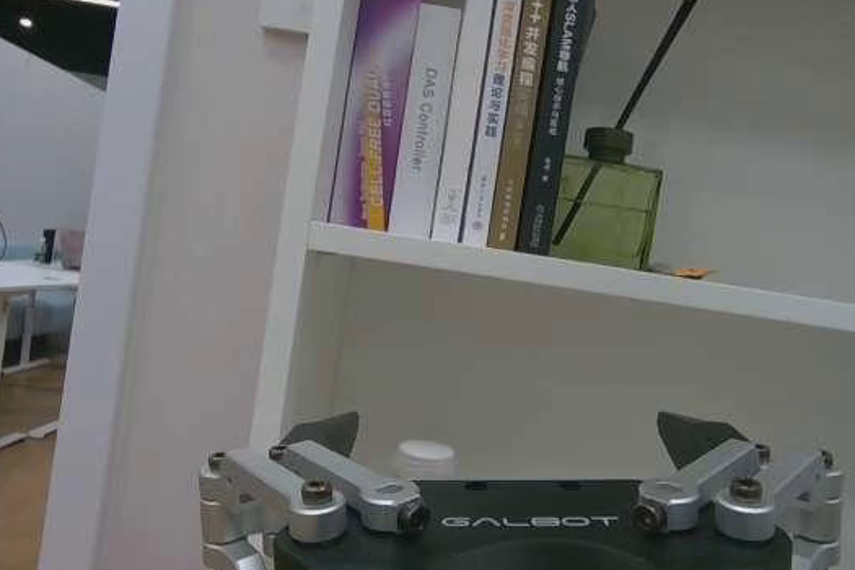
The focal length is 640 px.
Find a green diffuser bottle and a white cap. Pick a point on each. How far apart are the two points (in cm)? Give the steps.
Green diffuser bottle: at (609, 196), depth ≈ 52.6 cm
White cap: at (420, 460), depth ≈ 43.0 cm
Difference in the image plane ≈ 23.9 cm
Depth difference = 52.6 − 43.0 = 9.6 cm
Straight-line distance = √(difference in the image plane² + depth difference²) = √(23.9² + 9.6²) = 25.8 cm
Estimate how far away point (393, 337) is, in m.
0.646
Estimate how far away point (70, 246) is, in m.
3.726
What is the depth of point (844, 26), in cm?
66.1
